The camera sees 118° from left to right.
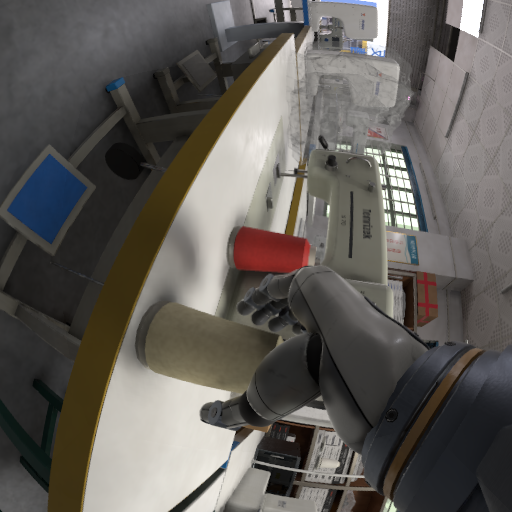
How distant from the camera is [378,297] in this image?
0.33 metres

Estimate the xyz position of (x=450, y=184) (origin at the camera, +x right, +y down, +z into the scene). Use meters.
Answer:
(3.062, -1.126, 2.973)

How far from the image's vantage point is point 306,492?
145.2 cm

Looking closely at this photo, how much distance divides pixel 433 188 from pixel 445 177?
0.32m

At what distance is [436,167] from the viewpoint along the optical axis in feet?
11.36

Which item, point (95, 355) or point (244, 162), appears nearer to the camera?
point (95, 355)

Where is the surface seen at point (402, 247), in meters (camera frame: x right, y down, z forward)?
(1.729, -0.100, 2.593)

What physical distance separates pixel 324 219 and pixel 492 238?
2.12 metres

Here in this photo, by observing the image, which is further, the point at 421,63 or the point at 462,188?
the point at 421,63

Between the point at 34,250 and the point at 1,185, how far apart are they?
24.2 centimetres

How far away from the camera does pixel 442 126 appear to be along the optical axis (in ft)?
10.04

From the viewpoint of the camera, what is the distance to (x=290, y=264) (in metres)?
0.32

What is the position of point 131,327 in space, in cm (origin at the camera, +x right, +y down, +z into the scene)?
(-9.2, 5.3, 16.3)

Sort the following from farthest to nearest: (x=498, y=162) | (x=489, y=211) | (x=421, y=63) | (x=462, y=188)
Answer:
(x=421, y=63) → (x=462, y=188) → (x=489, y=211) → (x=498, y=162)

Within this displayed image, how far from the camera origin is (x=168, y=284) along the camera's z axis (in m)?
0.21

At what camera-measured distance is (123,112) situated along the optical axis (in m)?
0.78

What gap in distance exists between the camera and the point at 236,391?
0.525 ft

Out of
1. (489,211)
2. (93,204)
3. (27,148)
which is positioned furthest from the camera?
(489,211)

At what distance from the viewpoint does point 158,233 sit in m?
0.20

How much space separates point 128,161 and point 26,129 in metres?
0.45

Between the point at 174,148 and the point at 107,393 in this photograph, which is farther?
the point at 174,148

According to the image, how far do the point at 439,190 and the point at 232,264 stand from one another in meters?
4.55

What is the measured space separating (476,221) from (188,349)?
11.684 ft
